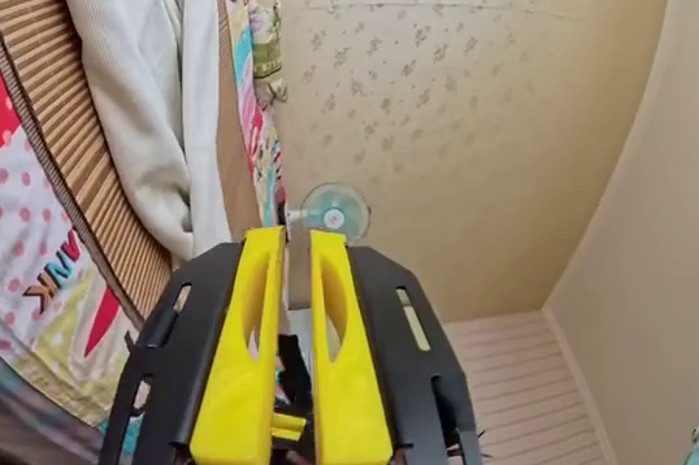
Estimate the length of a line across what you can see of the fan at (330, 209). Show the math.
Real size ~ 40.3 cm
Opposite edges: (301, 203), (370, 218)
Apparent size = sqrt((370 - 301)**2 + (218 - 203)**2) = 71 px
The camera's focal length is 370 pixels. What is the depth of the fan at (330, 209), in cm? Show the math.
Depth = focal length * real size / apparent size = 370 * 40.3 / 71 = 210.0 cm
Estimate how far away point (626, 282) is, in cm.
216.5
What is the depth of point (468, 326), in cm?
324.3
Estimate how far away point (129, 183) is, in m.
0.34
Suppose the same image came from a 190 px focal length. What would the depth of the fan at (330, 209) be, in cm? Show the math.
Depth = focal length * real size / apparent size = 190 * 40.3 / 71 = 107.8 cm
